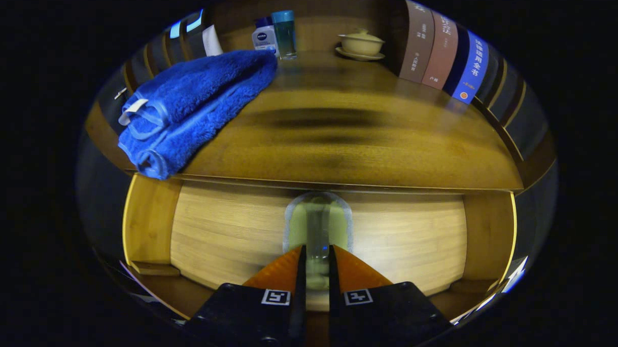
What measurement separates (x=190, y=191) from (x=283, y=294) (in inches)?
10.11

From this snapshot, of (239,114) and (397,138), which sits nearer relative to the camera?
(397,138)

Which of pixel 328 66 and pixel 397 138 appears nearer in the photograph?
pixel 397 138

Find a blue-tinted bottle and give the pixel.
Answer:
(284,33)

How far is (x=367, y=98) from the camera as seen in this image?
138 mm

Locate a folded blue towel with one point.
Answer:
(193, 107)

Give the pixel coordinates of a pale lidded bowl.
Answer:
(362, 42)

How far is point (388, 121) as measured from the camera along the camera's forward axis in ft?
0.389

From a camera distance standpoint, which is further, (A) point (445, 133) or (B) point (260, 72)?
(B) point (260, 72)

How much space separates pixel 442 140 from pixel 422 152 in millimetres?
36

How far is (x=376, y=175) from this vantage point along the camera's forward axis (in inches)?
3.70

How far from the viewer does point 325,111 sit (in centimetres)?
12.9

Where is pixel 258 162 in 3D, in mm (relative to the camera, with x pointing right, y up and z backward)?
(-33, 9, -106)

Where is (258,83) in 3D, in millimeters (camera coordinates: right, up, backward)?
(-56, 113, -151)

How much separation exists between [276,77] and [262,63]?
1.63 inches

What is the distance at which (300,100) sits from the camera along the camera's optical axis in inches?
5.55

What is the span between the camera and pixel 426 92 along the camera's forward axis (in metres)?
0.152

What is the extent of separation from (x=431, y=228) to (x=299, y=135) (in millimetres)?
209

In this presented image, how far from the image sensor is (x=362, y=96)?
0.141 meters

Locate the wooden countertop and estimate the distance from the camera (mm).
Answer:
(345, 145), 108 mm

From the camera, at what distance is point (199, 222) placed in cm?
20.1

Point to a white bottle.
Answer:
(264, 37)
